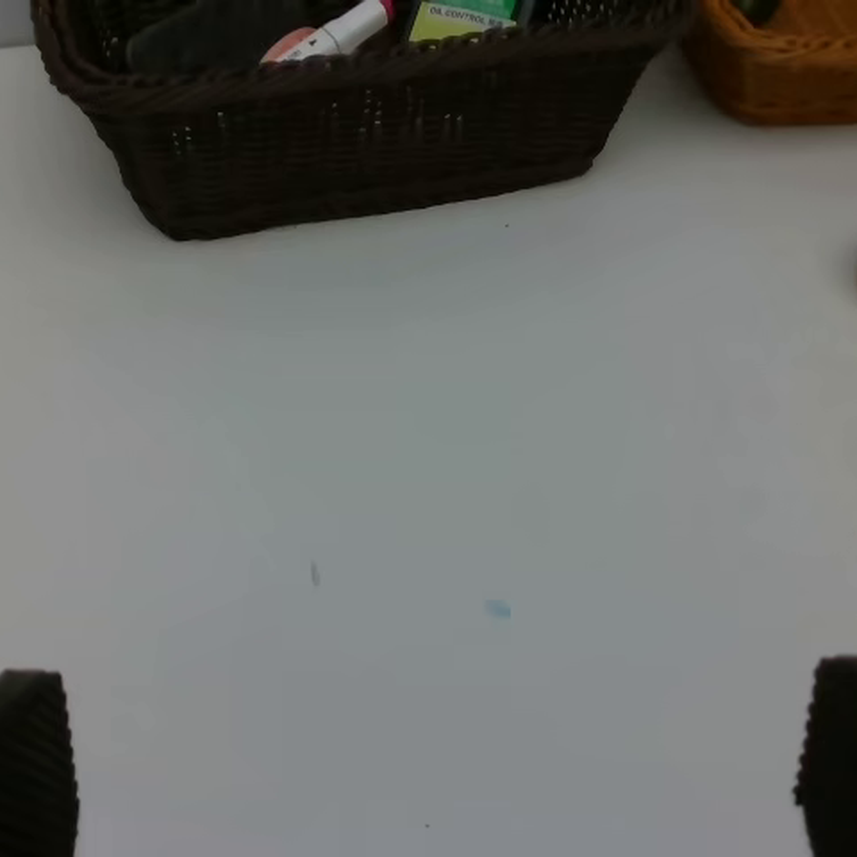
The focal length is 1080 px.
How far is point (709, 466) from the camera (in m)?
0.471
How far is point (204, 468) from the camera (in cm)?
45.3
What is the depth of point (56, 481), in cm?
44.4
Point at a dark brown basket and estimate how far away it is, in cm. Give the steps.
Location: (409, 125)
Opposite edges: (91, 119), (616, 119)
Apparent size = 616 - 91 = 525 px
Actual size ≈ 25.1 cm
Depth = focal length · actual size / apparent size = 1080 · 25.1 / 525 = 51.6 cm
